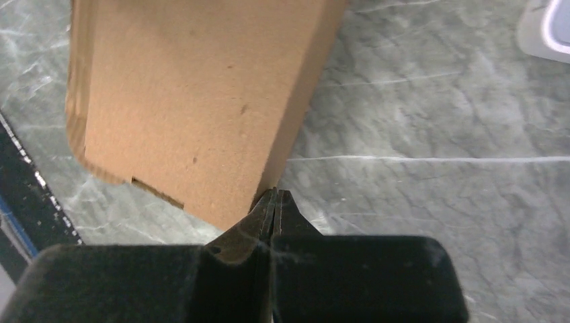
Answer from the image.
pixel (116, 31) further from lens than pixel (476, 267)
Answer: nope
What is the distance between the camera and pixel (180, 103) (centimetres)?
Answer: 12.6cm
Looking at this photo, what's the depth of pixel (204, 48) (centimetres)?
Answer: 11.6cm
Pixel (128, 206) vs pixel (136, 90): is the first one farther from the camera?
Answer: yep
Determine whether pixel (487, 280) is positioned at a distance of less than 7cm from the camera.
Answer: nope
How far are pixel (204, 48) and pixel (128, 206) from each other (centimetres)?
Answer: 15.6cm
